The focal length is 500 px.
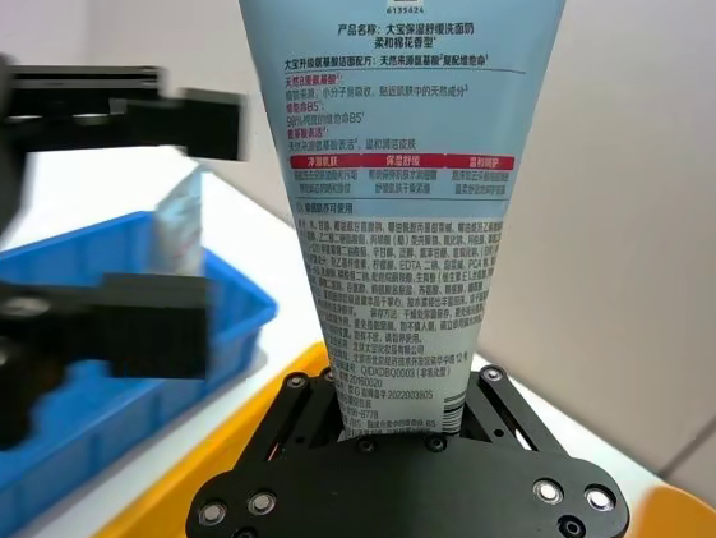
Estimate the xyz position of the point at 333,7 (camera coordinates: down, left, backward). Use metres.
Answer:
(-0.045, 0.004, -0.084)

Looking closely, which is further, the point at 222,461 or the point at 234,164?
the point at 234,164

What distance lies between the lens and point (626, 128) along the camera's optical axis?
0.411 metres

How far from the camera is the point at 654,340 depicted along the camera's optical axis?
0.457 m

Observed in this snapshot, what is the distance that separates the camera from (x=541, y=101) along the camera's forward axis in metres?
0.447

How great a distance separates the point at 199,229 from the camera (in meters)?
0.374

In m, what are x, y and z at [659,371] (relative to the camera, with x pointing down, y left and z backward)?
(0.096, -0.283, -0.464)

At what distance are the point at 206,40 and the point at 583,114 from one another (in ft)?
1.527

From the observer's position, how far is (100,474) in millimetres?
350

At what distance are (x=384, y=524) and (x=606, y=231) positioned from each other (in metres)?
0.422

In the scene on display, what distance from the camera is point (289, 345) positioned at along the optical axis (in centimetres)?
49.6

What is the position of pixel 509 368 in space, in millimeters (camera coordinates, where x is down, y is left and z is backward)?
(113, -172, -566)

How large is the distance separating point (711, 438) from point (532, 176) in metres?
0.292

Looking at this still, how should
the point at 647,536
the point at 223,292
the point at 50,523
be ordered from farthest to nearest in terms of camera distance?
the point at 223,292, the point at 647,536, the point at 50,523

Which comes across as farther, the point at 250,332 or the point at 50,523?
the point at 250,332

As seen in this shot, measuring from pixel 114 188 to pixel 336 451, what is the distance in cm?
59.1

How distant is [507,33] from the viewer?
0.085m

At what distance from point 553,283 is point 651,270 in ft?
0.297

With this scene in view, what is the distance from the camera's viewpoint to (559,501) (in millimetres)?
107

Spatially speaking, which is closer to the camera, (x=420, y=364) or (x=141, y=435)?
(x=420, y=364)

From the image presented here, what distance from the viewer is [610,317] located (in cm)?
47.6

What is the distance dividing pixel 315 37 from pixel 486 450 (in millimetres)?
97

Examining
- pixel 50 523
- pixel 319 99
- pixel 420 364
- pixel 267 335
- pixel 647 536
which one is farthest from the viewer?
pixel 267 335
